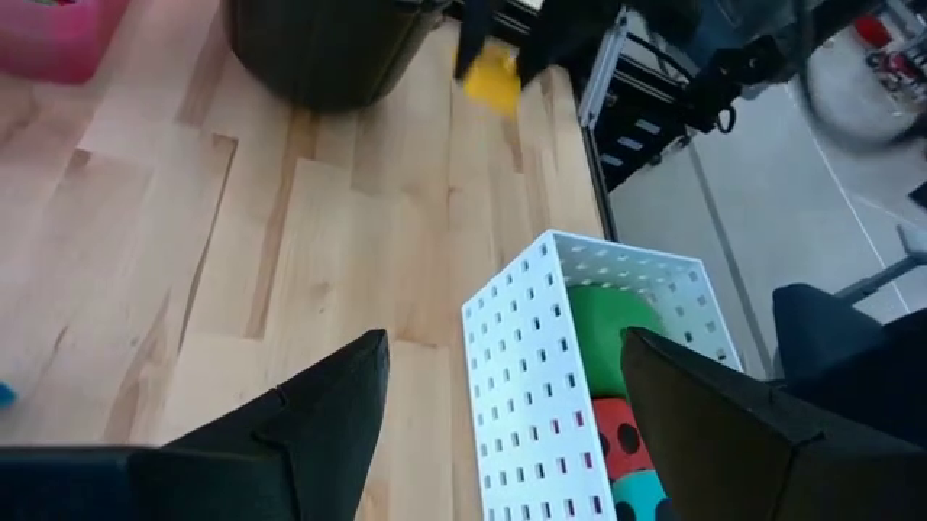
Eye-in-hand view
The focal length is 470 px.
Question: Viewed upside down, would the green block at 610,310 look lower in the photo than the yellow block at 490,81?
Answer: no

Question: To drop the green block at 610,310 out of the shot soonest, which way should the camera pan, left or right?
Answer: left

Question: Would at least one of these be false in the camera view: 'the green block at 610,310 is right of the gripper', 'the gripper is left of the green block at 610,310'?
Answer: no

